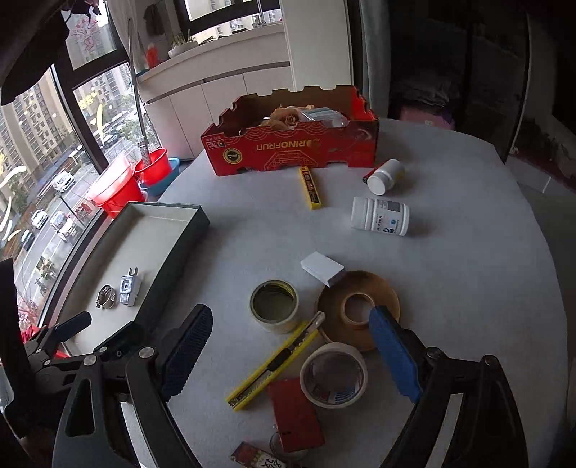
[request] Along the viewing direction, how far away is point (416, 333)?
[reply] 17.9 centimeters.
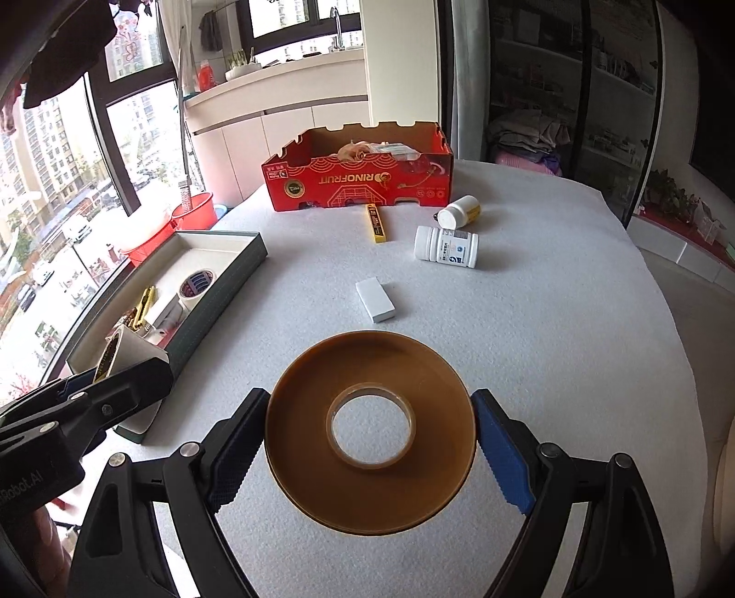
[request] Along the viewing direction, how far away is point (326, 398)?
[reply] 10.8 centimeters.
